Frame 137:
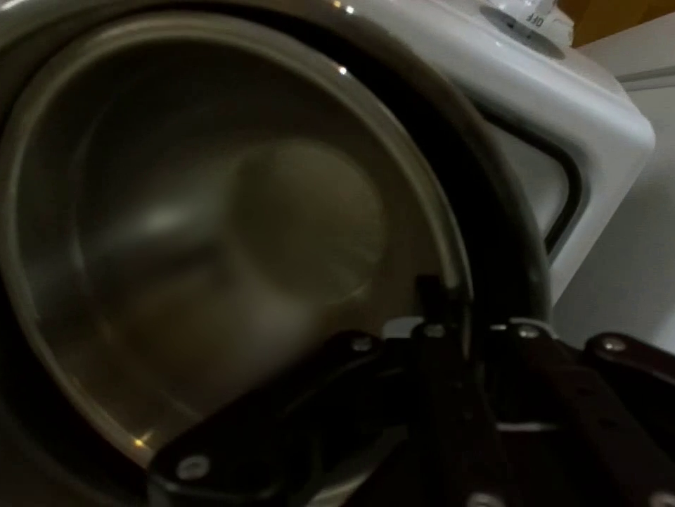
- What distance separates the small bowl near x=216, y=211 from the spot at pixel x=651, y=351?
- About 15.7 cm
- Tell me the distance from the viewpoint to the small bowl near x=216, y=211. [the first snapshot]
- About 20.9 cm
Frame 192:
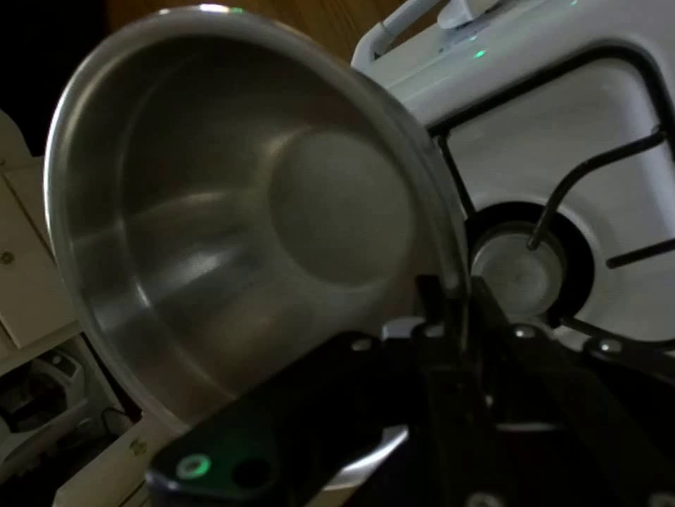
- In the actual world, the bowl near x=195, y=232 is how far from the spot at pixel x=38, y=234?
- About 142.2 cm
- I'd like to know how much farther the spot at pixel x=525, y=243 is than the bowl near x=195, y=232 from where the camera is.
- About 8.6 cm
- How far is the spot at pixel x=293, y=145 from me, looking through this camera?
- About 23.0 cm
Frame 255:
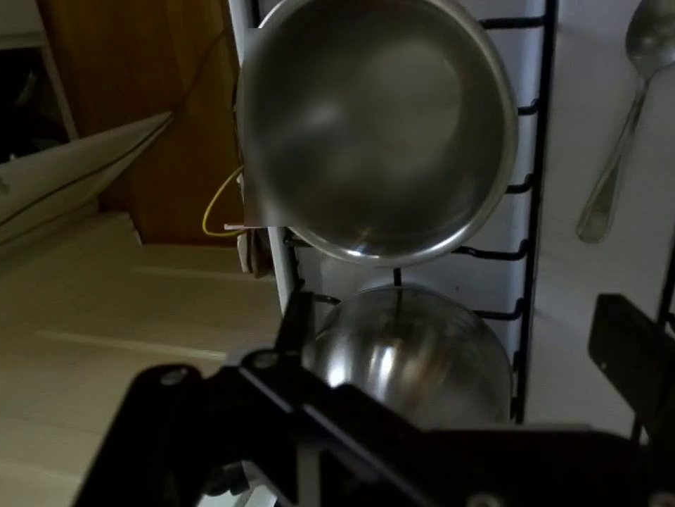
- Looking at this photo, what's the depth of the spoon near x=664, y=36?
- About 32.7 cm
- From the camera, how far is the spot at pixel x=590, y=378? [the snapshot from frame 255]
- About 46.8 cm
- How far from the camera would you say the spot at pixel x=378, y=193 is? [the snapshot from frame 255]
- About 37.4 cm
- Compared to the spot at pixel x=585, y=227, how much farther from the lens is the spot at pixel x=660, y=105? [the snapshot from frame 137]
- About 18.1 cm
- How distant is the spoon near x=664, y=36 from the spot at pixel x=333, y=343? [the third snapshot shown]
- About 32.1 cm
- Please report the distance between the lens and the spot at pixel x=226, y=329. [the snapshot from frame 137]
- About 21.6 cm
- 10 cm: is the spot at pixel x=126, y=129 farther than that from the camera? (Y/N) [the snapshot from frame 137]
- Y
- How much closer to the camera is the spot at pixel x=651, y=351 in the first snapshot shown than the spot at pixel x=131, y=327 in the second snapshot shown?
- 11.4 cm
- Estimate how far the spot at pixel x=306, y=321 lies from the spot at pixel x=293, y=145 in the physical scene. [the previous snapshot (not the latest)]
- About 8.3 cm
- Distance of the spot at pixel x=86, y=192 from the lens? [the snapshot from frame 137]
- About 19.0 cm
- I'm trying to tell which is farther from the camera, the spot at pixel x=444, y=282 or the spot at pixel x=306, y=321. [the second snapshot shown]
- The spot at pixel x=306, y=321
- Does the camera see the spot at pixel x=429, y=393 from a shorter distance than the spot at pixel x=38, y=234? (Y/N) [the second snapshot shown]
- Y
